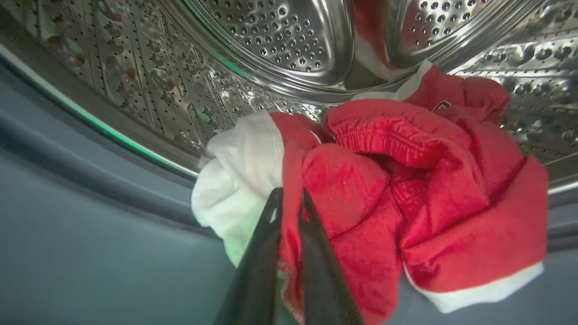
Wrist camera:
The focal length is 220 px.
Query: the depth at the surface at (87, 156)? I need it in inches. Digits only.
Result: 4.4
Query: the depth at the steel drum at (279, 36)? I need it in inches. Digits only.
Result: 12.6
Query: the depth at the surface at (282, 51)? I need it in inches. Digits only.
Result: 13.1
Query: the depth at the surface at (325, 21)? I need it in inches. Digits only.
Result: 11.9
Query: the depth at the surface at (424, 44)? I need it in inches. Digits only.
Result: 11.6
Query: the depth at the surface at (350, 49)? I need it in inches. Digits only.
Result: 12.7
